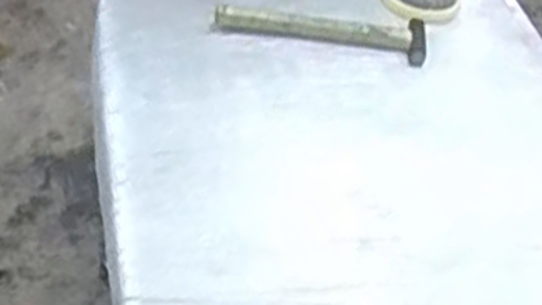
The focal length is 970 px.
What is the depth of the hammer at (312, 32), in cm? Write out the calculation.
Edges: (216, 27), (427, 44)
True size parallel to the image plane ≈ 23.8 cm
Size in the image = sqrt((427 - 216)^2 + (44 - 27)^2) = 212 px
Depth = focal length * true size / size in the image = 970 * 23.8 / 212 = 108.9 cm
